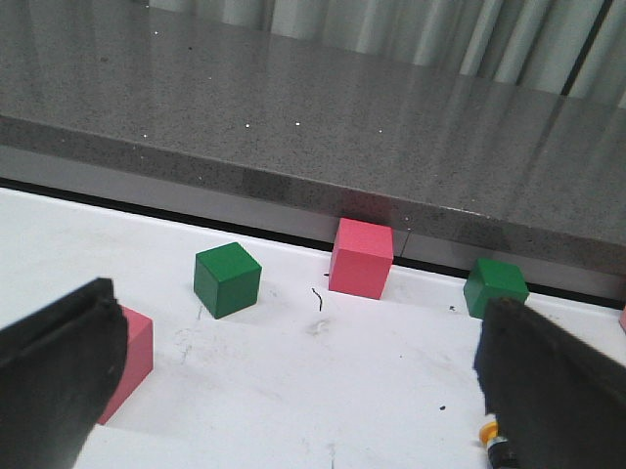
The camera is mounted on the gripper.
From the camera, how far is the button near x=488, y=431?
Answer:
The button near x=488, y=431 has a depth from the camera of 15.7 in.
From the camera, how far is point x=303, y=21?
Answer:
Point x=303, y=21 has a depth from the camera of 41.5 in.
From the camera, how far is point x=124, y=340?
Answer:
Point x=124, y=340 has a depth from the camera of 3.7 in.
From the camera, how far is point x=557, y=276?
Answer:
Point x=557, y=276 has a depth from the camera of 22.9 in.
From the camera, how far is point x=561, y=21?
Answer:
Point x=561, y=21 has a depth from the camera of 39.8 in.
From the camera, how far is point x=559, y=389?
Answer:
Point x=559, y=389 has a depth from the camera of 3.0 in.
